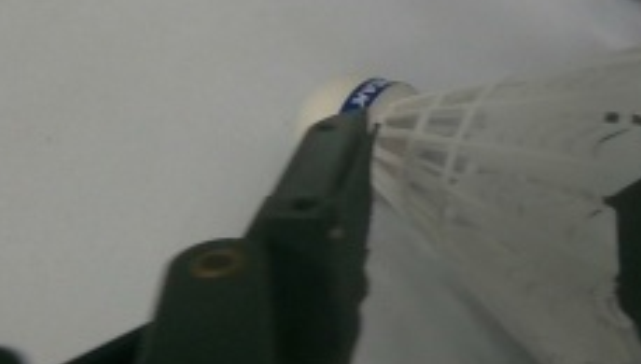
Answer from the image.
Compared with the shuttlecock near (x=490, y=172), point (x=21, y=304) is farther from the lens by 71 mm.
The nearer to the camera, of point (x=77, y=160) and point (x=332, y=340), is point (x=332, y=340).
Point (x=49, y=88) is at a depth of 175 mm.
